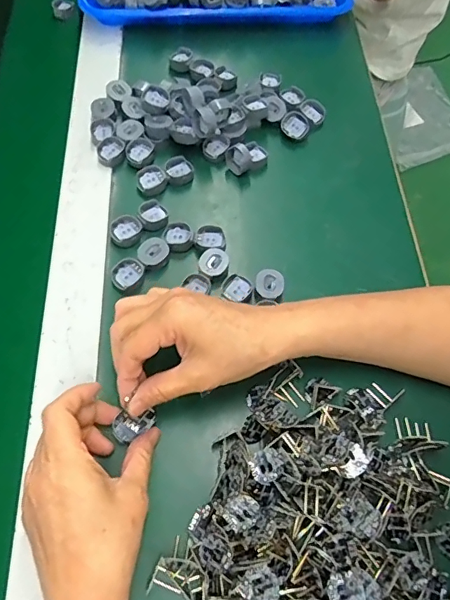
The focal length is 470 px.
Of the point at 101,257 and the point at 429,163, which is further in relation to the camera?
the point at 429,163

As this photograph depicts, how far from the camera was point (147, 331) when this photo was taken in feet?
1.052

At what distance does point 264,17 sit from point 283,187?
242mm

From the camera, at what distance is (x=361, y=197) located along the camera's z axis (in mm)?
485

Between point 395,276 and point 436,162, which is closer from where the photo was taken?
point 395,276

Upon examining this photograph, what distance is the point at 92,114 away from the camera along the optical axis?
497 mm

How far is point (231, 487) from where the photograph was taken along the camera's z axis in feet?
1.090

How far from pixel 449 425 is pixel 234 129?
344 millimetres

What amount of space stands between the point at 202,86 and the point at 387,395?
0.383 meters

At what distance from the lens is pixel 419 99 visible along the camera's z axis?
1548 mm

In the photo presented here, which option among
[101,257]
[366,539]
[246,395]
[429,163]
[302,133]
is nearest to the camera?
[366,539]

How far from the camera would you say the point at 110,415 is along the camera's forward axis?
14.04 inches

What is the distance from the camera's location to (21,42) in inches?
21.65

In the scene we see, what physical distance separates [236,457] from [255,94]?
0.371 meters

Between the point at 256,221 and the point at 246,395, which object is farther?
the point at 256,221

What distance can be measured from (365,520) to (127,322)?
8.43 inches

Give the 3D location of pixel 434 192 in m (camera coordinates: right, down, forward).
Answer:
(0.631, -0.325, 1.427)

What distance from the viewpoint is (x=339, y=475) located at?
0.340 metres

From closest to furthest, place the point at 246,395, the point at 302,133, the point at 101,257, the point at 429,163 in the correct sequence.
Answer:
the point at 246,395 → the point at 101,257 → the point at 302,133 → the point at 429,163

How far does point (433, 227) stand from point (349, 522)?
4.276 feet

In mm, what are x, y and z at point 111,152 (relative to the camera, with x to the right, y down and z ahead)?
(-114, -148, 477)

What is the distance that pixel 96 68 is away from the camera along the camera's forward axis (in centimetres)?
53.8

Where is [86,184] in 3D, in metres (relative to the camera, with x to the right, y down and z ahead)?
(-0.137, -0.114, 0.466)
